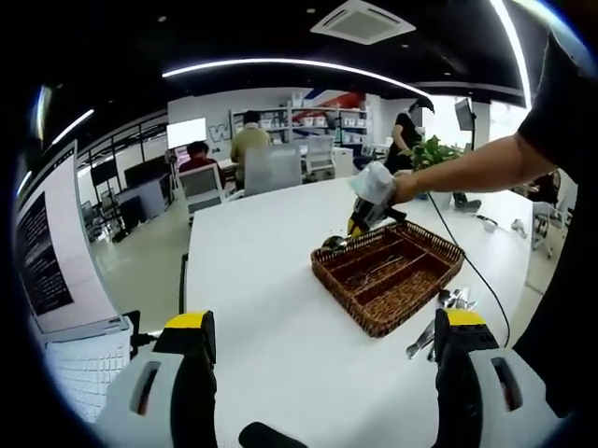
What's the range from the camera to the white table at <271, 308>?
37.2 centimetres from the camera.

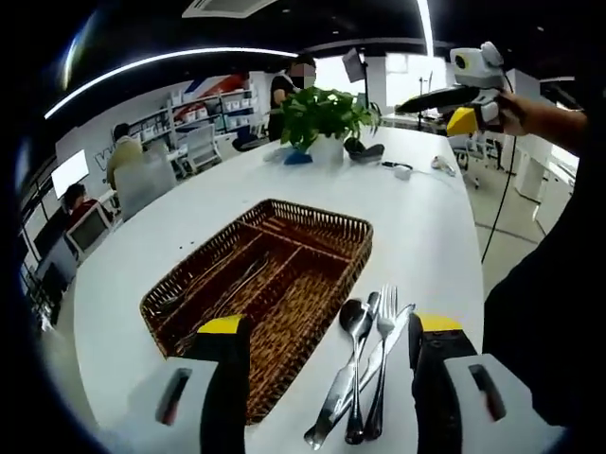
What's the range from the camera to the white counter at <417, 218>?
42.0 centimetres from the camera.

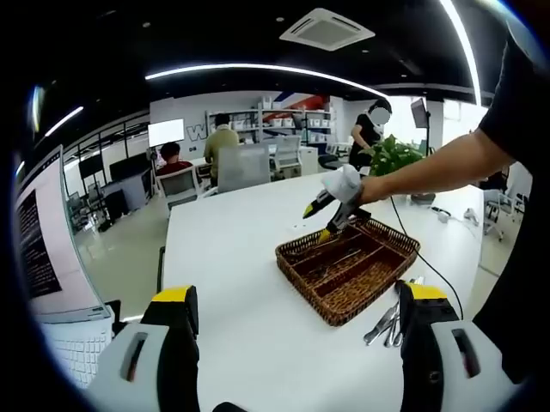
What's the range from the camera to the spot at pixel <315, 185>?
109.3 centimetres from the camera.

